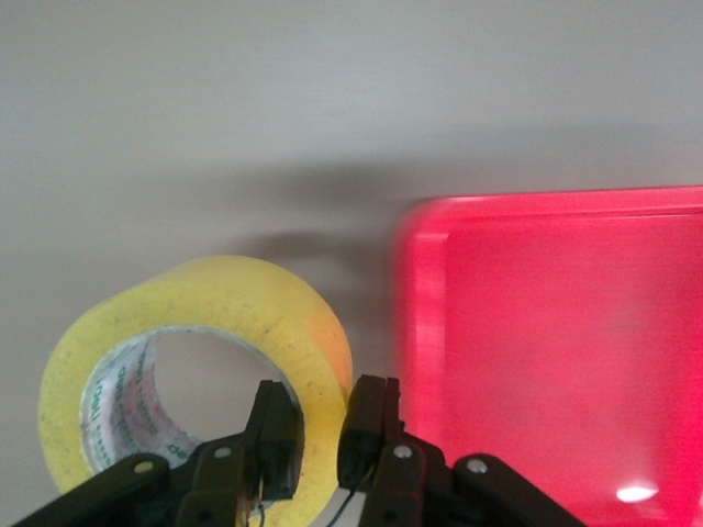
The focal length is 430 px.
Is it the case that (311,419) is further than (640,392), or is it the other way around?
(640,392)

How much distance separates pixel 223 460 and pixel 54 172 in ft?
0.927

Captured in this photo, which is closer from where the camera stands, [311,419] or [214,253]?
[311,419]

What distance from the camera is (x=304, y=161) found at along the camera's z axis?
11.63 inches

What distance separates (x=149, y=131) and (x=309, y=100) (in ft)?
0.364

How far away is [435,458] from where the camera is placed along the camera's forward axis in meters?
0.115

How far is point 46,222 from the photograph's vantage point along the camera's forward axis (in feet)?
0.996

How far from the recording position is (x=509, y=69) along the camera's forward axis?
28.1 centimetres

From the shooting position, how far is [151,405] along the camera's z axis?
0.184m

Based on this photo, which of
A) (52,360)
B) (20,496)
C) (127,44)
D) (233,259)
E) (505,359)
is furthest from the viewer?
(20,496)

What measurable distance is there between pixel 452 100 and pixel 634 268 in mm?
189

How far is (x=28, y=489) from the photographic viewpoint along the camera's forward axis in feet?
1.204

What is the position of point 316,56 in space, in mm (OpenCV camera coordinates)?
(-24, -137, 277)

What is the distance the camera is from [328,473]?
143 mm

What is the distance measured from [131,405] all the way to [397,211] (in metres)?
0.205

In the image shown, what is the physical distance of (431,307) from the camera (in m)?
0.319

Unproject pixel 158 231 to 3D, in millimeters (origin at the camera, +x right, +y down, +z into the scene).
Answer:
(-142, -25, 307)

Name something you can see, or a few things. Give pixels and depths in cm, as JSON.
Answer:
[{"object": "tape", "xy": [210, 318], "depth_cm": 13.1}, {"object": "red tray", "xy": [548, 362], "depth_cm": 34.1}]
